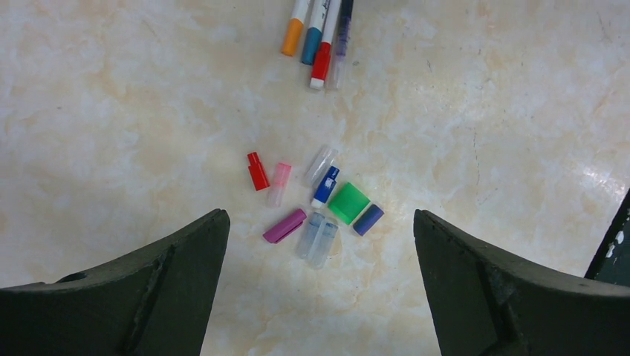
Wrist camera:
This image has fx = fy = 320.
(1) Camera view: the larger green cap seen at <348, 203> left or right of the gripper?
Solution: right
(2) Camera view: the red cap seen at <256, 170> left or right of the gripper?
Solution: left
(3) Camera view: the purple cap seen at <290, 224> left or right of the gripper?
Solution: left
(4) Camera view: the blue cap seen at <373, 214> left or right of the gripper?
Solution: right
(5) How far to go forward till I'm level with the red cap seen at <256, 170>? Roughly is fine.
Solution: 11 centimetres
(6) How far into the scene is the purple cap seen at <290, 224>, counting from the camera? Roughly is fine.
Solution: 29 centimetres
